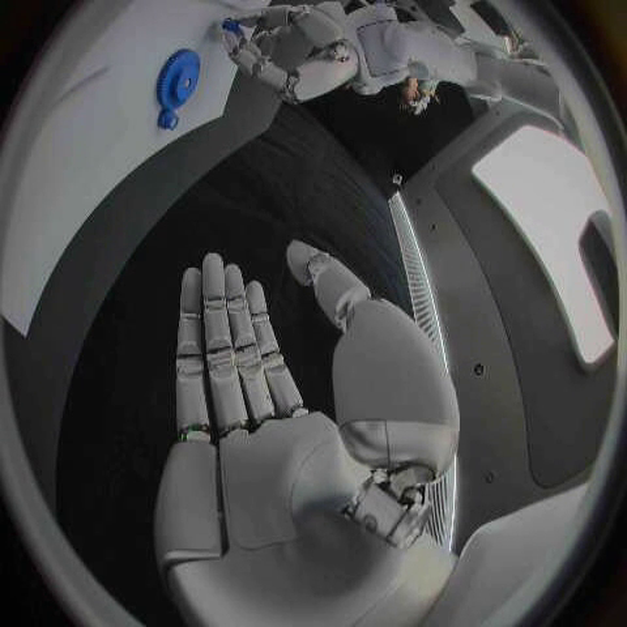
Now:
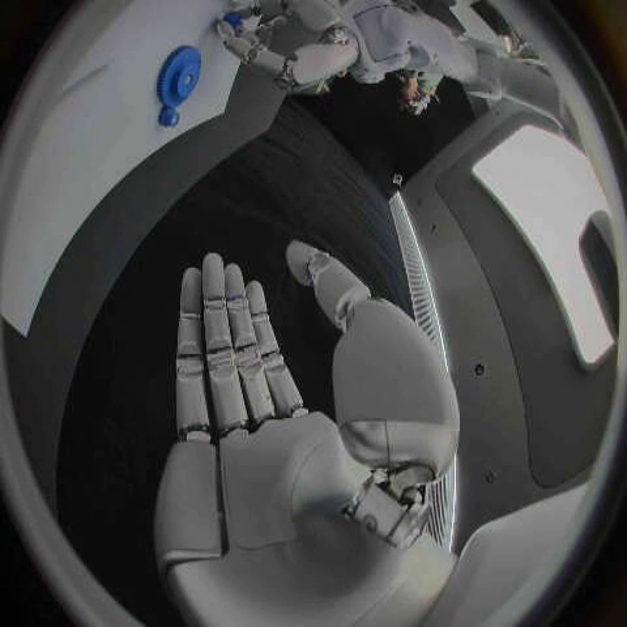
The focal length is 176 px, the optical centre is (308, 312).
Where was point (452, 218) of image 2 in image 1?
[452, 218]
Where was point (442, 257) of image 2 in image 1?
[441, 257]
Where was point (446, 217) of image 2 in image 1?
[445, 217]
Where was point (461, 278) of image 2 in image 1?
[461, 278]
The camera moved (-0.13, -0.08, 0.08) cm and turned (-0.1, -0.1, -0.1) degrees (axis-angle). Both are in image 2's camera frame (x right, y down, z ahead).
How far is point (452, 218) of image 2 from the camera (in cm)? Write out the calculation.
In image 1: (452, 218)
Lens distortion: too large to triangulate
Estimated depth ≈ 165.0 cm
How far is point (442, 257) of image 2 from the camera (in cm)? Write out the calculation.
In image 1: (441, 257)
Lens distortion: too large to triangulate
Estimated depth ≈ 169.8 cm
